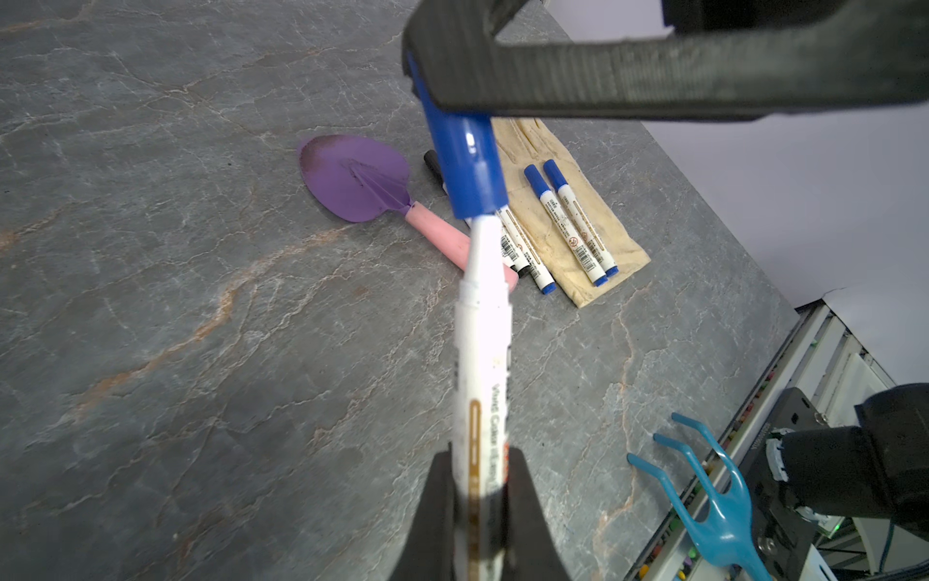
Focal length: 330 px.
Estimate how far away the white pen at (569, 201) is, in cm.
34.0
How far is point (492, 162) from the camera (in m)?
0.070
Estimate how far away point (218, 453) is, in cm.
17.2
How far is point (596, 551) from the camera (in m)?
0.218
